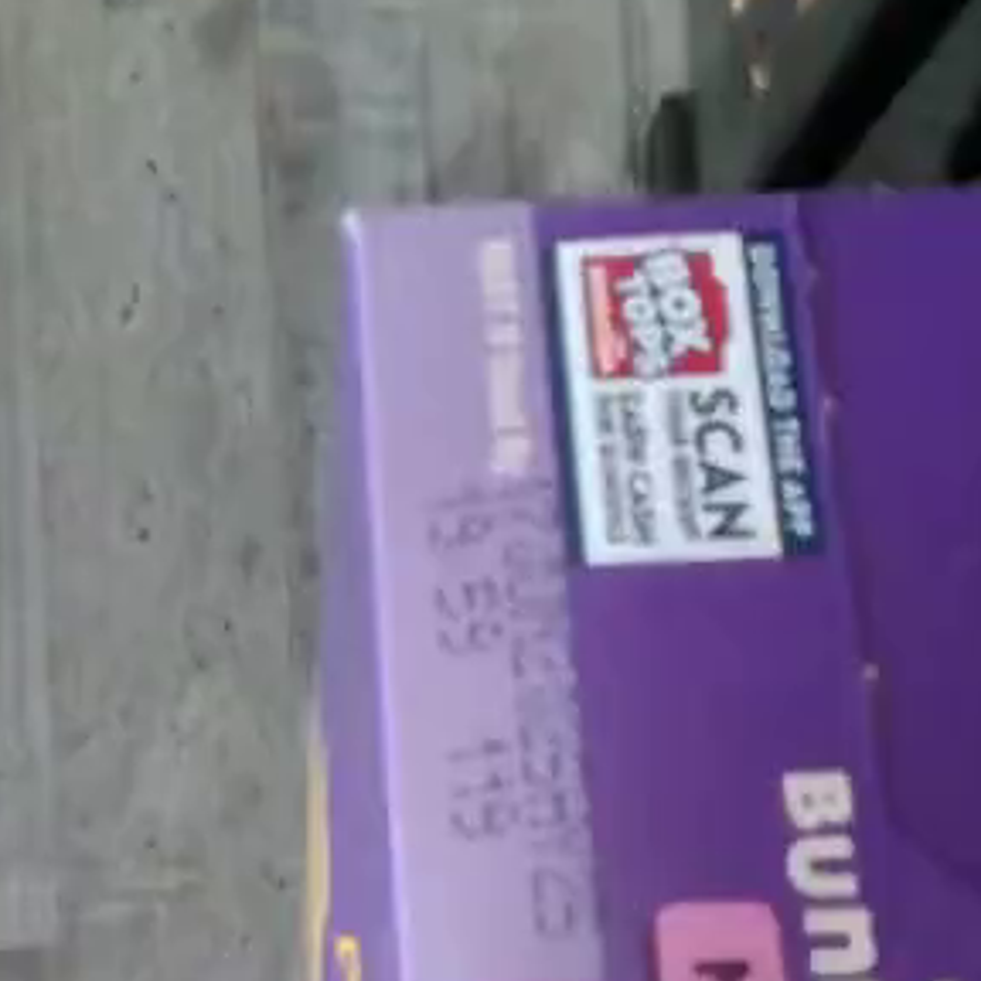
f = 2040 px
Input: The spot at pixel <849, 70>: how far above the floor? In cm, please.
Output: 14.7
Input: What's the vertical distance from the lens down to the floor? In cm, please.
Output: 46.7
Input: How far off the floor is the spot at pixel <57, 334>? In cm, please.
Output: 0.0
